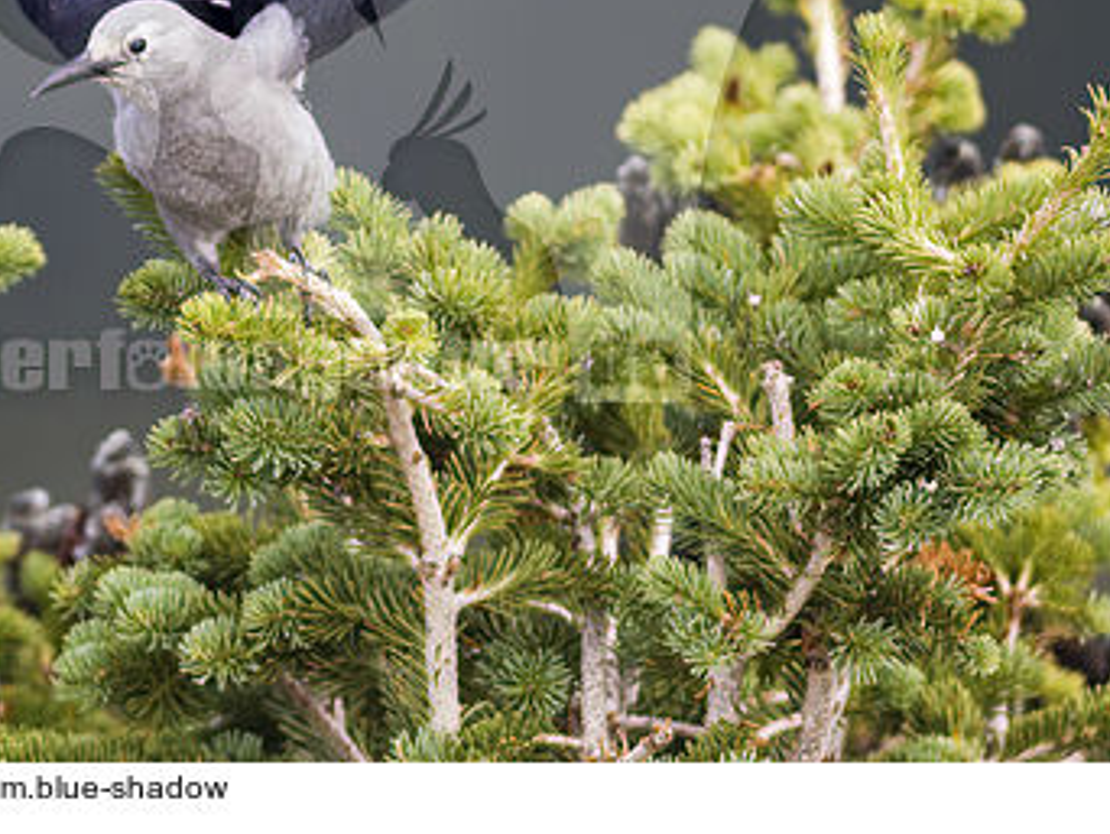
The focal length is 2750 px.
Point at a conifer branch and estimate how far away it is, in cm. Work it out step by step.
Pixel: (417, 485)
Edges: (332, 283), (462, 725)
Span in pixels = √((462 − 332)² + (725 − 283)²) = 461 px
Actual span ≈ 17.0 cm
Depth = focal length × actual span ÷ span in pixels = 2750 × 17.0 ÷ 461 = 101.4 cm
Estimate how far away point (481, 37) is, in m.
1.277
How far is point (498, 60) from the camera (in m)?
1.283
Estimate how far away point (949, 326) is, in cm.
97.1
